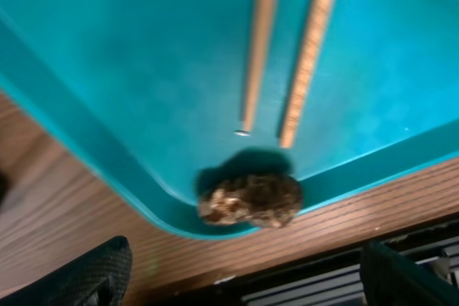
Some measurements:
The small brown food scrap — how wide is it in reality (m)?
about 0.026m
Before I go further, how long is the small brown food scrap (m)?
about 0.059m
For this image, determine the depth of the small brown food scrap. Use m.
about 0.150m
